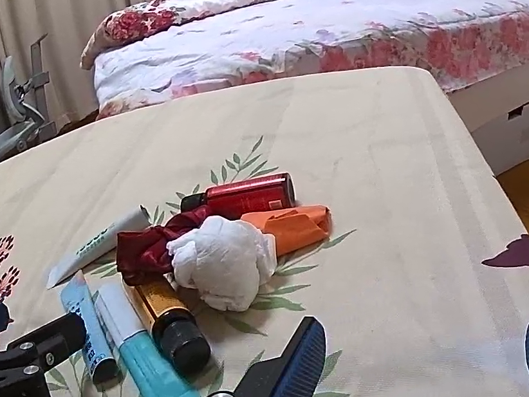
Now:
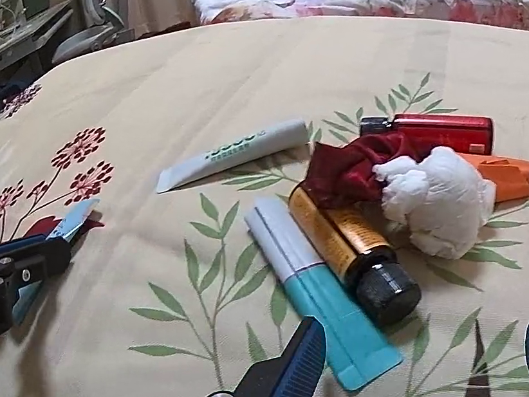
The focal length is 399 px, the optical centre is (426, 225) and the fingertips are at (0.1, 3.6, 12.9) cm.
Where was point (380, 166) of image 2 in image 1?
[172, 242]
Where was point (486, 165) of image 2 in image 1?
[274, 220]
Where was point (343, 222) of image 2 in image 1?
[149, 293]
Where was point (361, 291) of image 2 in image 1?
[163, 348]
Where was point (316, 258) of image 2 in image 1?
[139, 326]
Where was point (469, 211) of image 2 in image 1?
[236, 268]
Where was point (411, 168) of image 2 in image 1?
[190, 239]
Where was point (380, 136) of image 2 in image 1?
[188, 213]
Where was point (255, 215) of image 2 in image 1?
[98, 298]
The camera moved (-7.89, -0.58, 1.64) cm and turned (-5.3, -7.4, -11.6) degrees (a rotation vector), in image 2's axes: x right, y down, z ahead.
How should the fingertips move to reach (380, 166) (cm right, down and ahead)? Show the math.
Match in image 1: (172, 242)
Lens distortion: too large to triangulate
Depth by eye ≈ 15.8 cm
Right of the camera = (x − centre x) × depth / focal length = (380 − 426) × 15.8 / 399 = -1.8 cm
Down from the camera = (y − centre y) × depth / focal length = (166 − 225) × 15.8 / 399 = -2.3 cm
From the fingertips = (right, down, depth) − fingertips = (-1.8, -2.3, 15.8) − (0.1, 3.6, 12.9) = (-1.9, -5.9, 2.9) cm
Between the fingers? no
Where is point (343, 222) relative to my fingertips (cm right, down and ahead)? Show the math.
Match in image 1: (149, 293)
Lens distortion: too large to triangulate
Depth by eye ≈ 15.0 cm
Right of the camera = (x − centre x) × depth / focal length = (343 − 426) × 15.0 / 399 = -3.1 cm
Down from the camera = (y − centre y) × depth / focal length = (222 − 225) × 15.0 / 399 = -0.1 cm
From the fingertips = (right, down, depth) − fingertips = (-3.1, -0.1, 15.0) − (0.1, 3.6, 12.9) = (-3.2, -3.7, 2.1) cm
Between the fingers? no
